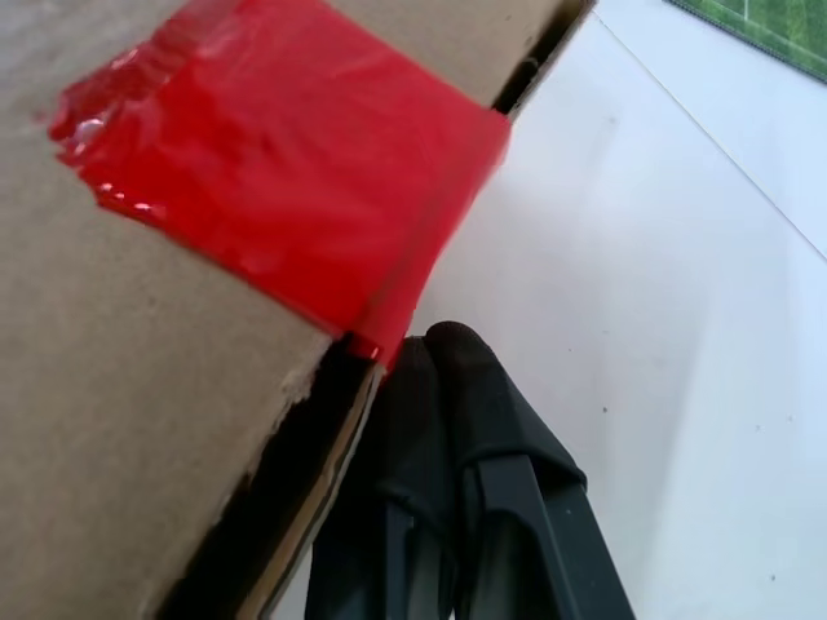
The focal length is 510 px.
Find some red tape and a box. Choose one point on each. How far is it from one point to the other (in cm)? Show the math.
Red tape: at (262, 132), depth ≈ 6.7 cm
Box: at (178, 412), depth ≈ 5.3 cm
Difference in the image plane ≈ 3.4 cm
Depth difference = 6.7 - 5.3 = 1.4 cm
Distance = √(difference in the image plane² + depth difference²) = √(3.4² + 1.4²) = 3.7 cm
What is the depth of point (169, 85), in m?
0.067
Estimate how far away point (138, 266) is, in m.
0.057
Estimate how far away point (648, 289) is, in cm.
16.6
